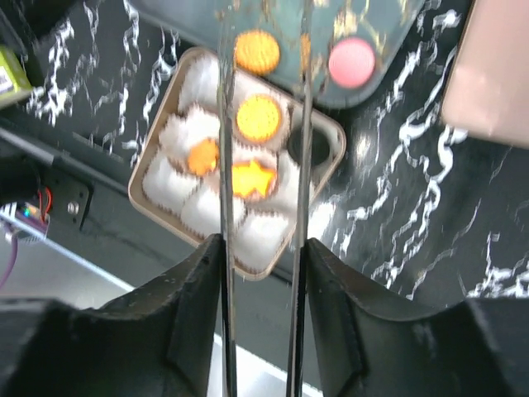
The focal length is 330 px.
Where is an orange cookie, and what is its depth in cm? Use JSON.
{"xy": [256, 50], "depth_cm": 32.6}
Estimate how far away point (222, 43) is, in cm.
35.3
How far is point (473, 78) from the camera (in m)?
0.312
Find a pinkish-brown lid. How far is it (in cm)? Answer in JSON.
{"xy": [496, 75], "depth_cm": 30.8}
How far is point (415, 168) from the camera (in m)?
0.344
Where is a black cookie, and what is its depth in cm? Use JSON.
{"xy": [320, 149], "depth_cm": 33.8}
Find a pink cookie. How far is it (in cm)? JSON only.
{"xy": [352, 62], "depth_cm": 32.4}
